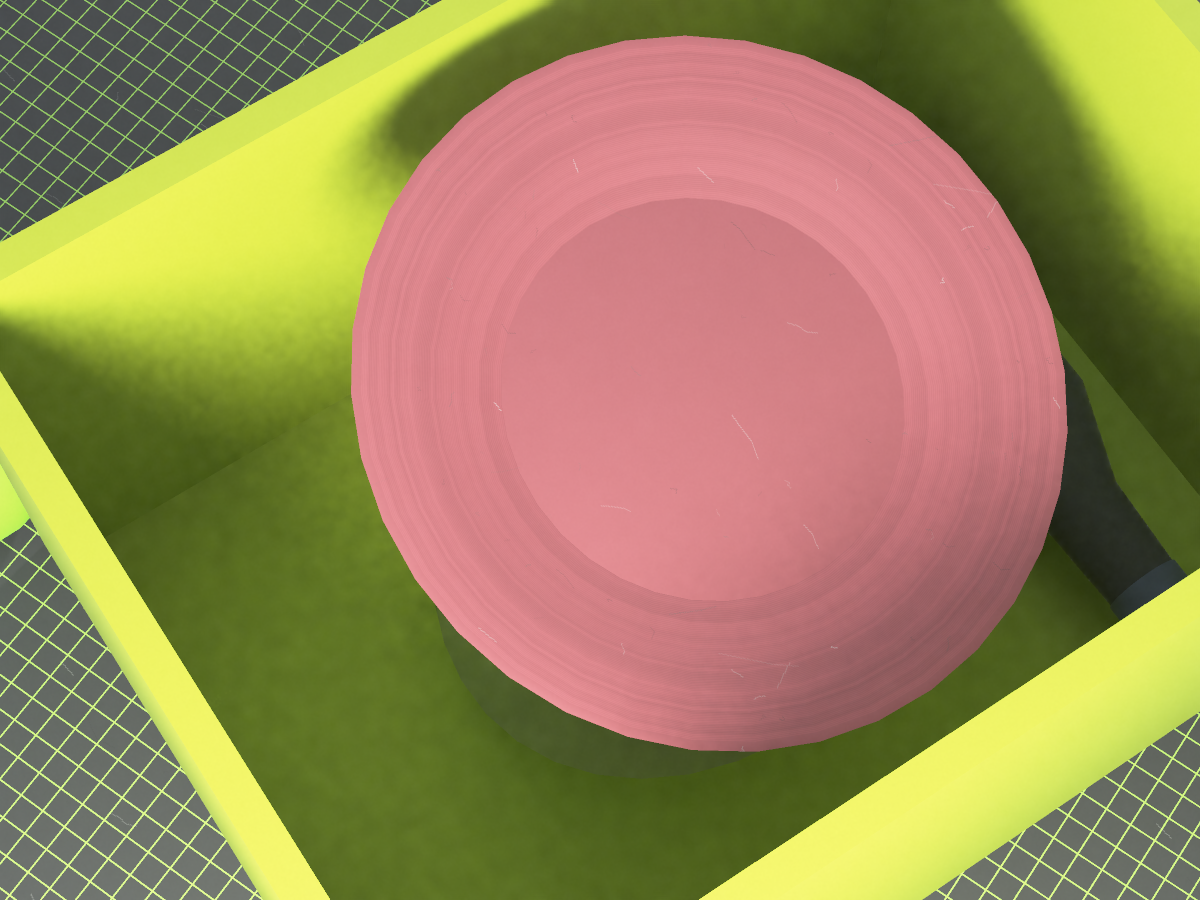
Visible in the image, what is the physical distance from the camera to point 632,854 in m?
0.920

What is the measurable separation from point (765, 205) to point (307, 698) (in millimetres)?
268

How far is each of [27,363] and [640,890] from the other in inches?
11.60

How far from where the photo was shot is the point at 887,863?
30.46 inches

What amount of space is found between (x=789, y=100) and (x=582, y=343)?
0.355ft

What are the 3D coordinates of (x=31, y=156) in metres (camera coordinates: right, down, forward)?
(-0.236, -0.122, 1.032)

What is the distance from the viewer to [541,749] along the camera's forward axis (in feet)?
2.892

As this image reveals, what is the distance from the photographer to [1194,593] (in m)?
0.732

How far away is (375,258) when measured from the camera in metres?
0.773

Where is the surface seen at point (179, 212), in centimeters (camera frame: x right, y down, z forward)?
(-13.4, -7.6, 79.5)

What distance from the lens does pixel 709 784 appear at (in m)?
0.930

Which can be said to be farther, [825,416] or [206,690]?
[206,690]

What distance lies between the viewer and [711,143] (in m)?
0.819

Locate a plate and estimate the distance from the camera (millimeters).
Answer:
(709,393), 805 millimeters

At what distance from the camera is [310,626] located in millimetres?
952

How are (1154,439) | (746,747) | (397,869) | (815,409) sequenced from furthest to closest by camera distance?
1. (1154,439)
2. (397,869)
3. (815,409)
4. (746,747)

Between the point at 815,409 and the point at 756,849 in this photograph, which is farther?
the point at 756,849

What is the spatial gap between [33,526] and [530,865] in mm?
237
